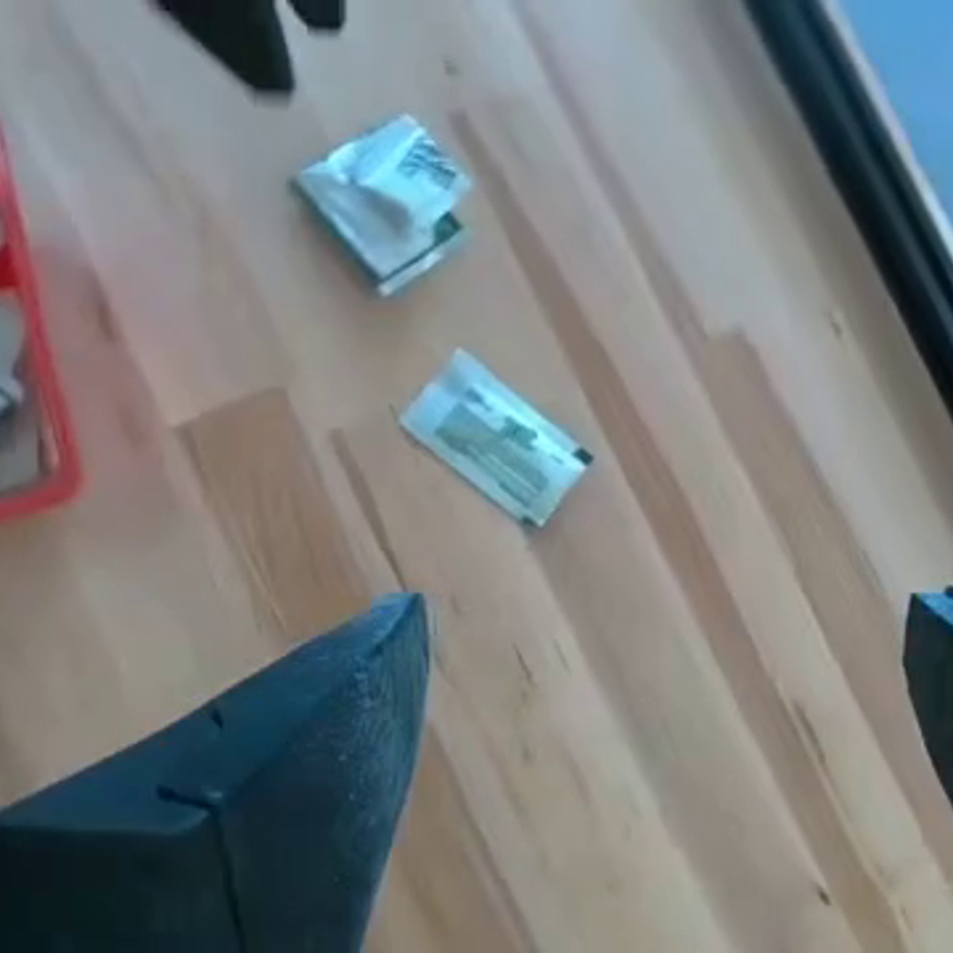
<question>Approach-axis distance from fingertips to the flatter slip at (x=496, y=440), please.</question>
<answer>About 0.197 m</answer>
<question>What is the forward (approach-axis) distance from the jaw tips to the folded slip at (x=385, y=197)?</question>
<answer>About 0.223 m</answer>
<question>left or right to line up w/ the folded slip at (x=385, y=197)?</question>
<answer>Left</answer>
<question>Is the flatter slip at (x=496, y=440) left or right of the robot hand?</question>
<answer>Left</answer>
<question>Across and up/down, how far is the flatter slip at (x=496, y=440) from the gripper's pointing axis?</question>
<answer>Left 0.046 m, down 0.039 m</answer>
